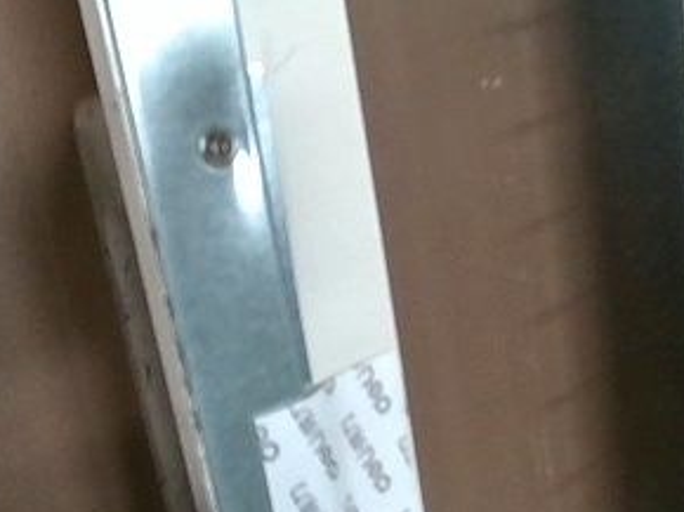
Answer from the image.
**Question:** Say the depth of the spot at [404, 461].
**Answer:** 14.9 cm

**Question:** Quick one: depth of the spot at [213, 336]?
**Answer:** 12.4 cm

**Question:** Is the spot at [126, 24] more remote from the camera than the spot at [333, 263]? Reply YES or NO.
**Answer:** NO

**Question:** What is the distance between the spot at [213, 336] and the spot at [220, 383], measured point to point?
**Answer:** 0.7 cm

